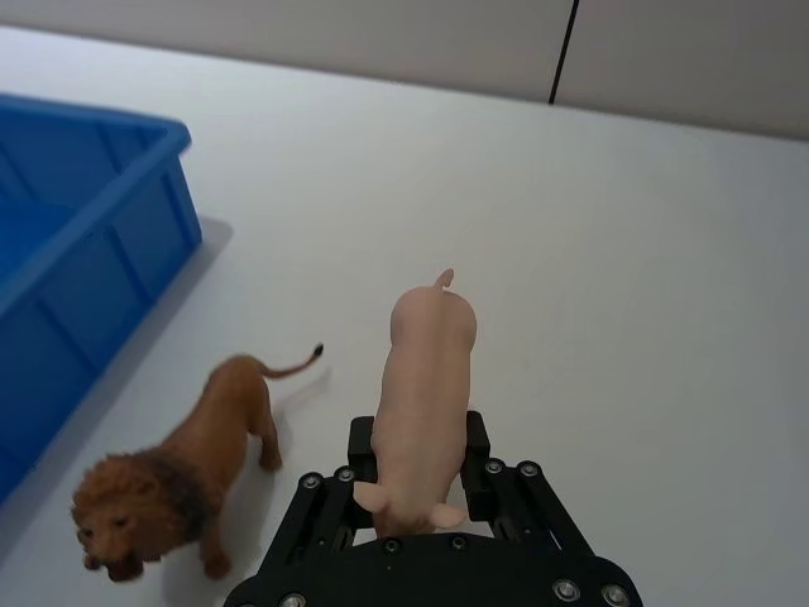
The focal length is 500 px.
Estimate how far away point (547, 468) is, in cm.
21.1
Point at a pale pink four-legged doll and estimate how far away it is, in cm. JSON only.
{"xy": [425, 367], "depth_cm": 15.7}
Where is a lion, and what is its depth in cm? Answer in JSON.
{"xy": [191, 468], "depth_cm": 14.8}
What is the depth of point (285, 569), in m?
0.10
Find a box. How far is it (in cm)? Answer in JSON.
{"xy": [90, 226], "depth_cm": 20.4}
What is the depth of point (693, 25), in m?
0.38
